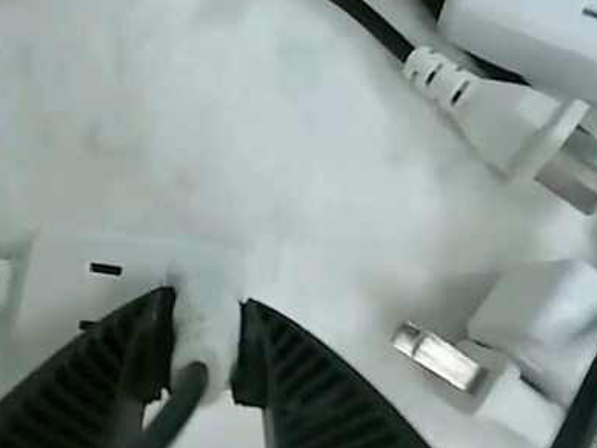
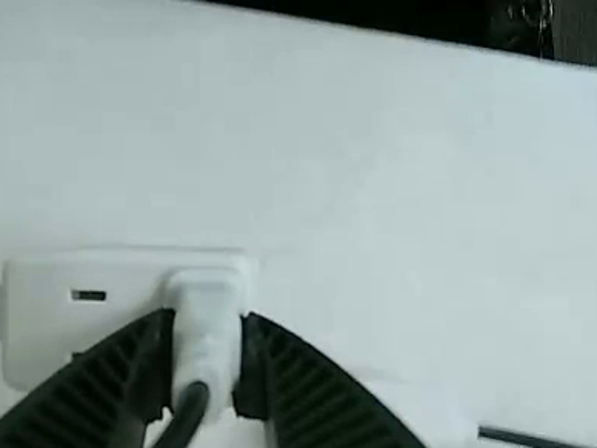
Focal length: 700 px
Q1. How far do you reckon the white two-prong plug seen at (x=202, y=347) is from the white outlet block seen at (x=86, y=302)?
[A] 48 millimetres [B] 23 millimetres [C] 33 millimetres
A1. C

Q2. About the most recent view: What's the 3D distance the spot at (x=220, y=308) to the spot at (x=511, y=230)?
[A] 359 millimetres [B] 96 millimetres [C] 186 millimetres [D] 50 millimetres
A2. C

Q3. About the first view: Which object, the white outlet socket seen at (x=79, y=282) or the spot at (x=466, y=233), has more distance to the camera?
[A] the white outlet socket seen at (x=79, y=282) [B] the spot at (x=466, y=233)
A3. B

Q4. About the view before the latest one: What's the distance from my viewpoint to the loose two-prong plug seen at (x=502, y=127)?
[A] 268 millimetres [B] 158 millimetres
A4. B

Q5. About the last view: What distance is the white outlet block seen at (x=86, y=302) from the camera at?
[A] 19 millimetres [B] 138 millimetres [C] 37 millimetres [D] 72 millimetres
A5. B

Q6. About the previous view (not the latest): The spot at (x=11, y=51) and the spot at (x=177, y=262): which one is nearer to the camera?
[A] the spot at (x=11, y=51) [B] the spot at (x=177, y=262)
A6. B

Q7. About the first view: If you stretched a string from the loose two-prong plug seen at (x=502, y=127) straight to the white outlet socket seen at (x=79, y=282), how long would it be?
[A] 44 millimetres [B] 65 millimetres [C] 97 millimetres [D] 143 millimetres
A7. C

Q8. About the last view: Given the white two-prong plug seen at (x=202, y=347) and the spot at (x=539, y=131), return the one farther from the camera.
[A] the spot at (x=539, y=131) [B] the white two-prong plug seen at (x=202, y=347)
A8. A

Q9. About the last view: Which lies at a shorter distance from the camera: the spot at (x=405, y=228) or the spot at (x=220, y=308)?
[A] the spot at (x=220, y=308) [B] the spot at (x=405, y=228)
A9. A

